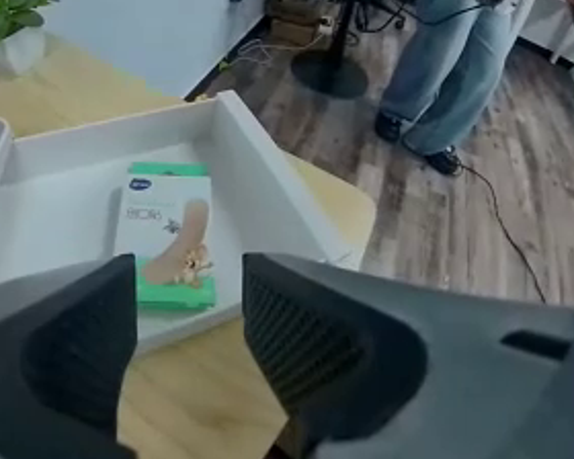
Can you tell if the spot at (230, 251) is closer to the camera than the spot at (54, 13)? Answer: Yes
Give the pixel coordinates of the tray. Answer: (58, 201)
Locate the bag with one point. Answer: I can't spot any bag.
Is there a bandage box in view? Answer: Yes
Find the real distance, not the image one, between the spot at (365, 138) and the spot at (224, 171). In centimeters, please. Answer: 119.3 cm
